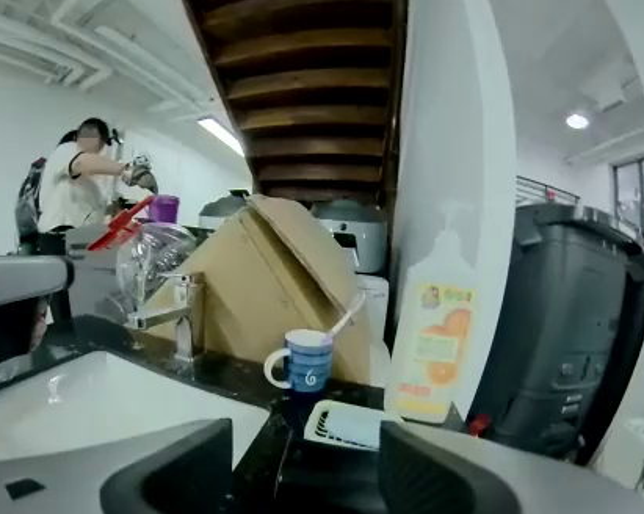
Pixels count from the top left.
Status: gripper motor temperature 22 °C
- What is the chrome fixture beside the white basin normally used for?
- Dispensing water
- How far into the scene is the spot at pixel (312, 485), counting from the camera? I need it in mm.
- The range from the camera to the spot at pixel (312, 485) is 163 millimeters.
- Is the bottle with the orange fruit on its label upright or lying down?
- Upright
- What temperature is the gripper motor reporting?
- The gripper motor is reporting 22 °C.
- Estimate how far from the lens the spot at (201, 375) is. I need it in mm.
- The camera's distance to the spot at (201, 375) comes out to 346 millimeters.
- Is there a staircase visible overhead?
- Yes, the underside of a wooden staircase is visible overhead.
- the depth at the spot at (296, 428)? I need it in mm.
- In this image, the depth of the spot at (296, 428) is roughly 244 millimeters.
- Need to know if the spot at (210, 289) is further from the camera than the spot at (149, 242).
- No
